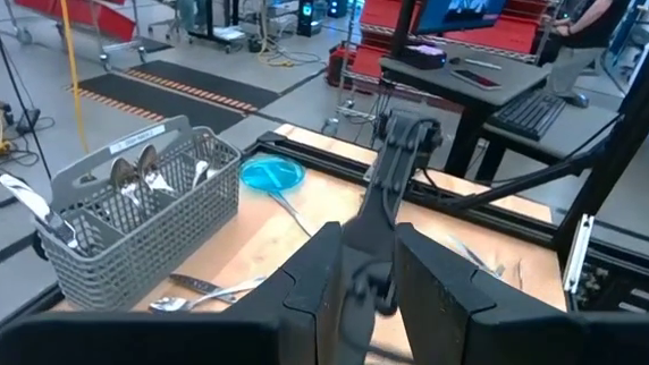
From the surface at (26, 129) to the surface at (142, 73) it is 1.17 metres.
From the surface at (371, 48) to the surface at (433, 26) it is 1.45 metres.
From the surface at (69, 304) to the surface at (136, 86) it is 2.93 metres.
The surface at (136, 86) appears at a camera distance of 3.04 metres.
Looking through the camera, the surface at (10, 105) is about 2.49 metres away.
